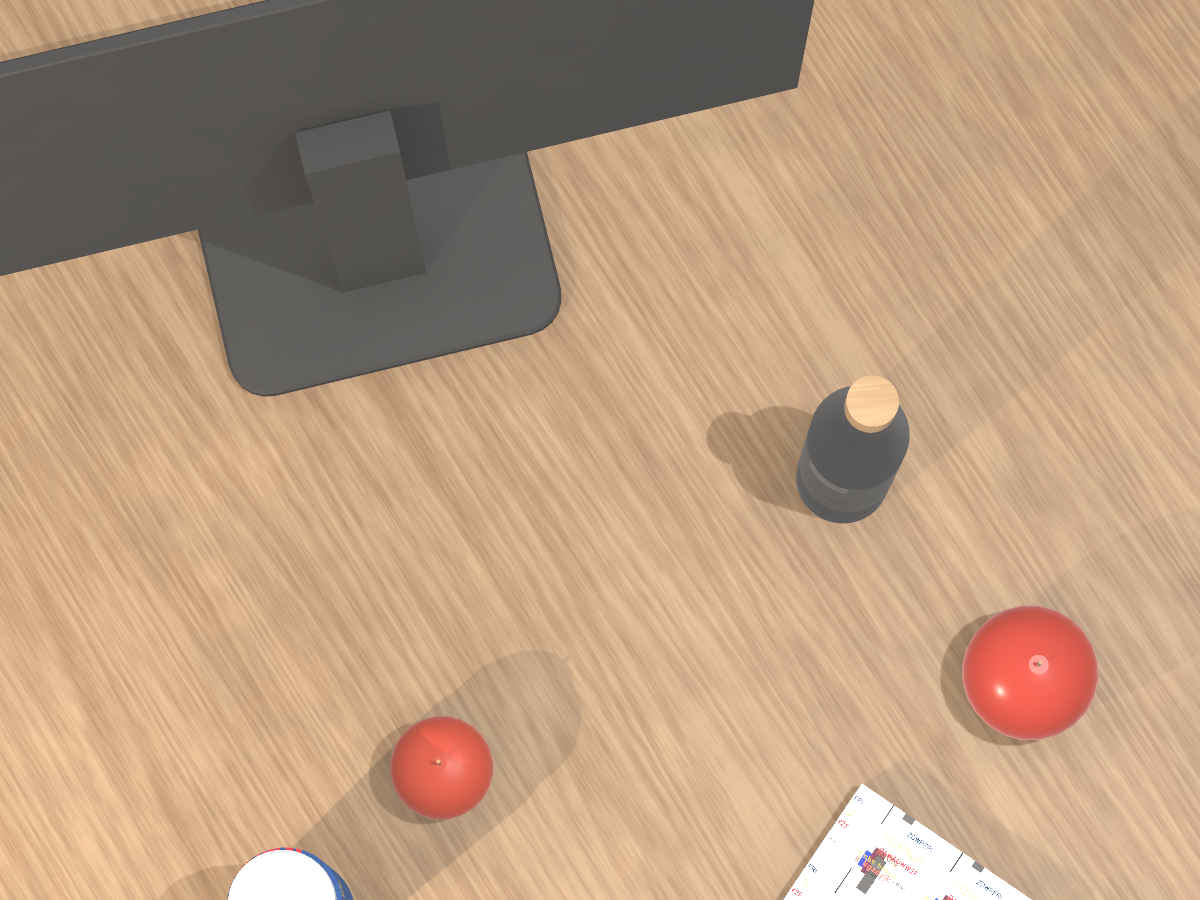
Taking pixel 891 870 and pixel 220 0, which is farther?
pixel 220 0

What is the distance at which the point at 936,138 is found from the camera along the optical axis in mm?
2079

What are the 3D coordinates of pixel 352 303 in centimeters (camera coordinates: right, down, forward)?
(-16.0, -9.5, 204.6)

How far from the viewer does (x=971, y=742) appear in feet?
6.562

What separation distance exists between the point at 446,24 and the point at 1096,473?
587mm

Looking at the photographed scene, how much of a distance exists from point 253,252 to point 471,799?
38.7cm

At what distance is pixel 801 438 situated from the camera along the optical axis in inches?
80.27

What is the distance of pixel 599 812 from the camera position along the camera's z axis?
1992mm

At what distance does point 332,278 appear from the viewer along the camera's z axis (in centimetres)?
205.0

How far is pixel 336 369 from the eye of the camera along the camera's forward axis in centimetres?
203.8

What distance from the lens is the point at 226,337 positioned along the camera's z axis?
2.042m

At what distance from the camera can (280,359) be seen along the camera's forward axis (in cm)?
203.9

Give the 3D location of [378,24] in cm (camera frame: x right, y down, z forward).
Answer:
(-11.6, -22.2, 165.3)

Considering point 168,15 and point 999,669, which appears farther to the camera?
point 168,15

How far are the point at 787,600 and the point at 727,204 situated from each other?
10.39 inches

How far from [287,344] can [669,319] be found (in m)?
0.247
